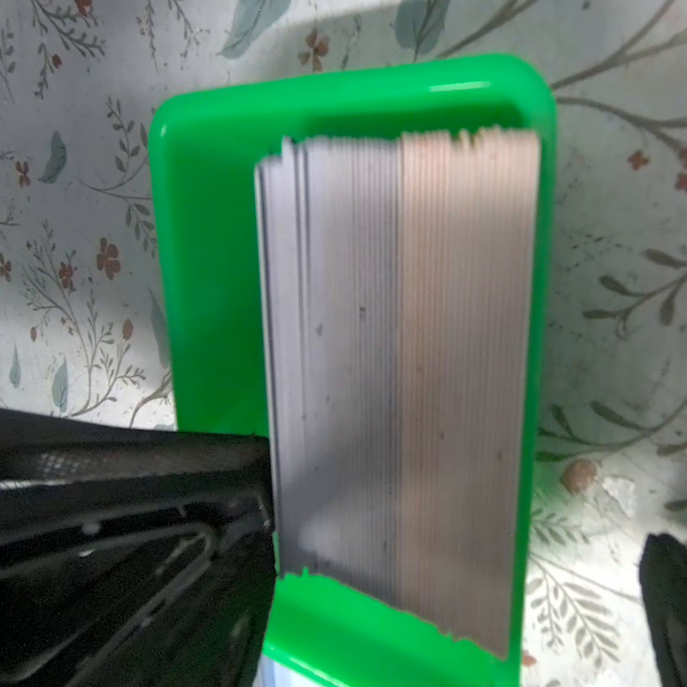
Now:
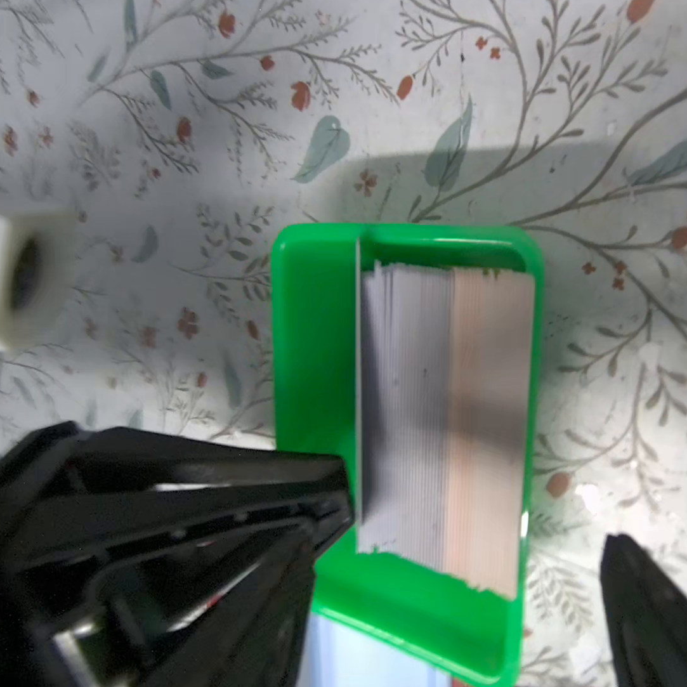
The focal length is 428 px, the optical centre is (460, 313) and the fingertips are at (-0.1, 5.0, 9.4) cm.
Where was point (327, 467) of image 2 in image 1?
[244, 453]
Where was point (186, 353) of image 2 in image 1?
[108, 296]
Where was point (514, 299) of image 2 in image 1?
[503, 181]
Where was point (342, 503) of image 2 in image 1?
[258, 502]
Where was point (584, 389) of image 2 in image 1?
[622, 343]
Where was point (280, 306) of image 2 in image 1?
[166, 222]
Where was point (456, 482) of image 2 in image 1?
[417, 480]
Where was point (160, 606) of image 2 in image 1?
out of view
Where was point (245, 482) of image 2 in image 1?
[107, 477]
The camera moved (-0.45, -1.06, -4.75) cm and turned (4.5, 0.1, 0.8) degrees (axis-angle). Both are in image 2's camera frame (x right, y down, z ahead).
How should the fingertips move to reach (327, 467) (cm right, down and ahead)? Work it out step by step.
In image 1: (244, 453)
Lens distortion: small
Without the rotation = (244, 453) rotated by (-4.5, -0.1, -0.8) degrees = (239, 495)
Disparity in x = 239 − 327 = -88 px
Pixels from centre = 239 − 460 = -221 px
Depth = (focal length × move right − pixels from centre × move ahead) / disparity = (428 × (-0.45) − (-221) × (-4.75)) / (-88) = (-192.6 − 1049.75) / (-88) = -1242.35 / (-88) = 14.1 cm
Right of the camera ≈ -4.4 cm
Down from the camera ≈ 4.7 cm
Offset = (right, down, depth) − fingertips = (-4.4, 4.7, 14.1) − (-0.1, 5.0, 9.4) = (-4.3, -0.3, 4.7) cm
Between the fingers? no
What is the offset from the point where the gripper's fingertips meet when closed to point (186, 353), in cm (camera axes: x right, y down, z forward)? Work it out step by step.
In image 1: (108, 296)
Lens distortion: small
Without the rotation = (108, 296) rotated by (-4.5, -0.1, -0.8) degrees = (107, 335)
Disparity in x = 107 − 186 = -79 px
Pixels from centre = 107 − 460 = -353 px
Depth = (focal length × move right − pixels from centre × move ahead) / disparity = (428 × (-0.45) − (-353) × (-4.75)) / (-79) = (-192.6 − 1676.75) / (-79) = -1869.35 / (-79) = 23.7 cm
Right of the camera ≈ -15.2 cm
Down from the camera ≈ 2.0 cm
Offset = (right, down, depth) − fingertips = (-15.2, 2.0, 23.7) − (-0.1, 5.0, 9.4) = (-15.1, -3.0, 14.3) cm
Between the fingers? no
